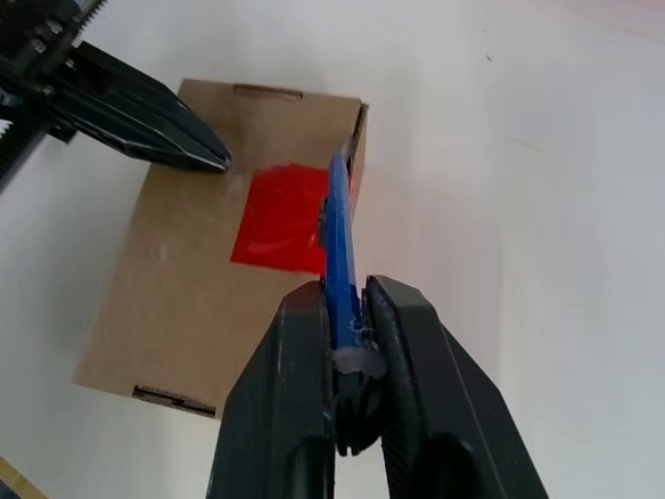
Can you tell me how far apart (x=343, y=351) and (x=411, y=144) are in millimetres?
196

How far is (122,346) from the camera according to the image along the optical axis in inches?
6.32

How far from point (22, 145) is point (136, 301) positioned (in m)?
0.077

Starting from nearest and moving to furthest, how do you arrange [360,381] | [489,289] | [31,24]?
1. [360,381]
2. [31,24]
3. [489,289]

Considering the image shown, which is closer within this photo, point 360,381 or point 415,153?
point 360,381

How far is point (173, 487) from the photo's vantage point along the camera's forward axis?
0.204 meters

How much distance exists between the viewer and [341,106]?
185 millimetres

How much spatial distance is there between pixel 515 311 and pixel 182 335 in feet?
0.488

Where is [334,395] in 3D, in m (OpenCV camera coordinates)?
(0.000, 0.021, 0.066)

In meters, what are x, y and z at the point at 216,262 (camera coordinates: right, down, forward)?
(-0.043, 0.005, 0.167)

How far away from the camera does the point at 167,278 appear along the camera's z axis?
16.7 centimetres

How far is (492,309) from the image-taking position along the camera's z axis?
21.4 centimetres

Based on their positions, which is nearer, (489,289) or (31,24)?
(31,24)

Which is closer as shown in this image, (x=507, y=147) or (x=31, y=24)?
(x=31, y=24)

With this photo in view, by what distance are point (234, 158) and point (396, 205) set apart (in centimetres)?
9.2

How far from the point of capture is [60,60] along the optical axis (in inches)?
6.29

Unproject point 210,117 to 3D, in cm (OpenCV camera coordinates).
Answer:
(-5.2, -5.5, 19.0)

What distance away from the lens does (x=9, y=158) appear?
171mm

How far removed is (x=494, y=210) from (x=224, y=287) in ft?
0.465

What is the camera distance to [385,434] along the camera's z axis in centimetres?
7.0

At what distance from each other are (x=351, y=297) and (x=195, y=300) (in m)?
0.095

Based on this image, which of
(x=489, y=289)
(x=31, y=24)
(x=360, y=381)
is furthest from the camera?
(x=489, y=289)

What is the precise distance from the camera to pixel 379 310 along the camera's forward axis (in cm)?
8.1
